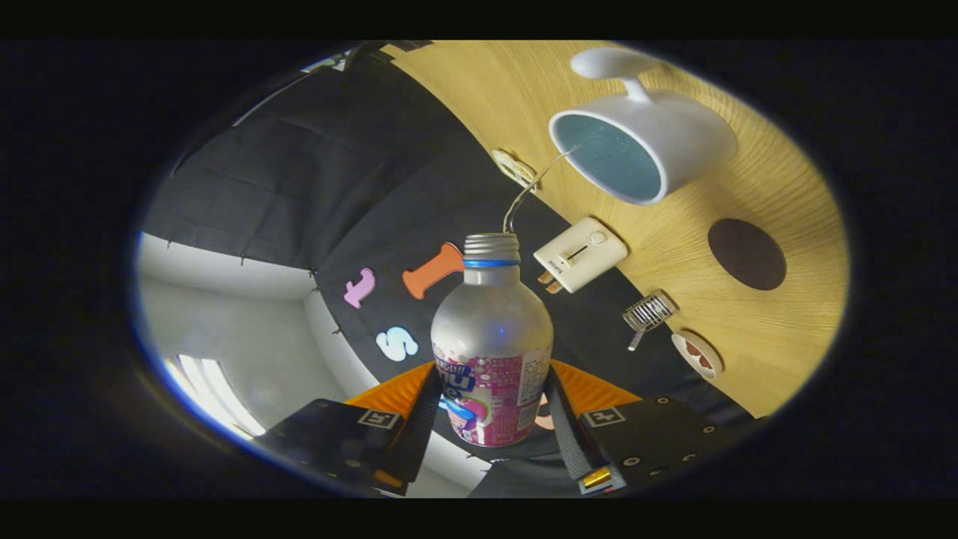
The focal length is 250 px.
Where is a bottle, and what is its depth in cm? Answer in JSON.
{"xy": [494, 334], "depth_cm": 10.0}
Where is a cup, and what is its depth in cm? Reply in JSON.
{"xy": [653, 139], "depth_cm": 6.1}
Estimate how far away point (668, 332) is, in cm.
61.4
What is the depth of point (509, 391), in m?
0.105
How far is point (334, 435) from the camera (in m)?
0.055
